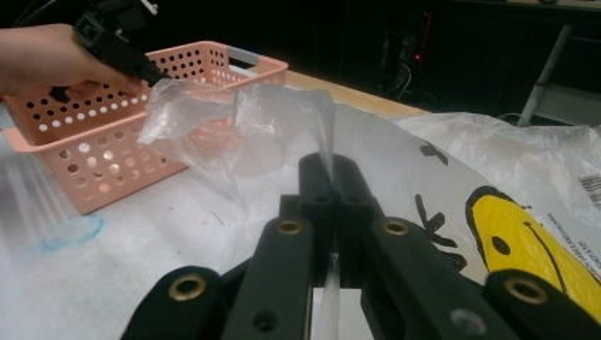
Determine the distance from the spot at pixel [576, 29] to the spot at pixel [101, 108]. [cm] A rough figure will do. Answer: 157
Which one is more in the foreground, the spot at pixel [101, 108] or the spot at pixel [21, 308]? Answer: spot at pixel [21, 308]
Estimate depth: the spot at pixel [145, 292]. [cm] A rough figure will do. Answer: 23
